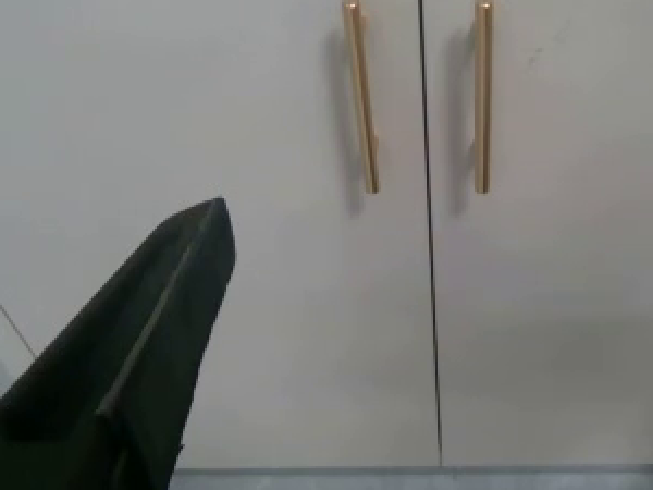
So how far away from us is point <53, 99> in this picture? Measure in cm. 53 cm.
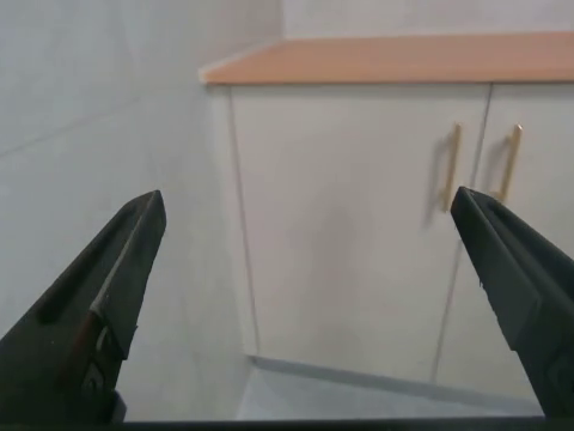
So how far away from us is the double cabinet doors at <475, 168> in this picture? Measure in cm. 63 cm.
